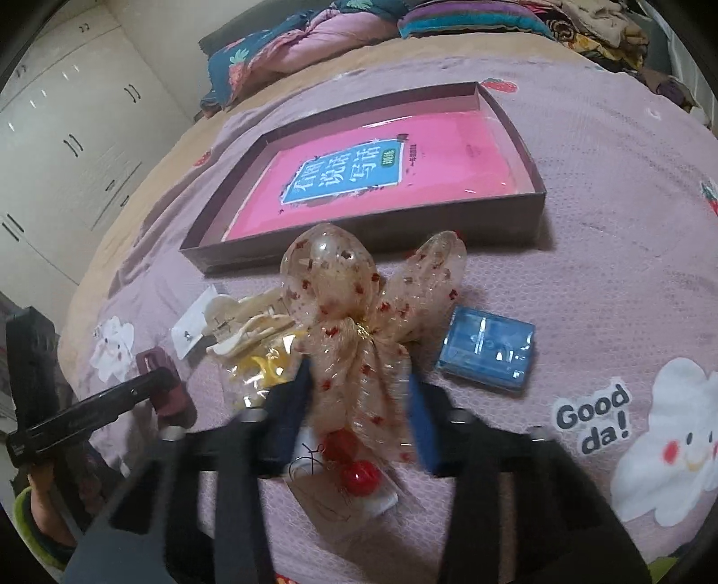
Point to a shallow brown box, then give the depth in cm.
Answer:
[448,220], 14.7 cm

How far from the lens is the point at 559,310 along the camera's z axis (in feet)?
0.392

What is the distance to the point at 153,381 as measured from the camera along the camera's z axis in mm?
144

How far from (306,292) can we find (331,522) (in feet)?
0.355

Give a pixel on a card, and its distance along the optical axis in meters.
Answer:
[354, 471], 0.099 meters

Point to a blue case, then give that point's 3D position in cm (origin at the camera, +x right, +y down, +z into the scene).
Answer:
(488, 348), at (5.8, 2.3, 11.0)

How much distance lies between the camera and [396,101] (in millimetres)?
273

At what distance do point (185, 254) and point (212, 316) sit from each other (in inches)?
4.31

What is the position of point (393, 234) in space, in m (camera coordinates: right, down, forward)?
(0.023, -0.037, 0.164)

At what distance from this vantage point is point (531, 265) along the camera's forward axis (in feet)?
0.456

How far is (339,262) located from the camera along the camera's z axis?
120 millimetres

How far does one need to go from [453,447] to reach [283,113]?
57.1 cm

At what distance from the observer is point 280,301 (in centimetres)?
18.3

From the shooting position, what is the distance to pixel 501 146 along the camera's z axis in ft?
0.636

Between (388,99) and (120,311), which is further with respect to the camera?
(120,311)

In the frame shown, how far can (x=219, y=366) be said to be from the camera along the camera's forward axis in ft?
0.602

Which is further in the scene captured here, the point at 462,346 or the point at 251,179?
the point at 251,179

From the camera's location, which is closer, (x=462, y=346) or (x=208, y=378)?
(x=462, y=346)

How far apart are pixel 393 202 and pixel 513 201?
100 mm

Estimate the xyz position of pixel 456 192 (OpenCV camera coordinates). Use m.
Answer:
(0.075, -0.077, 0.189)
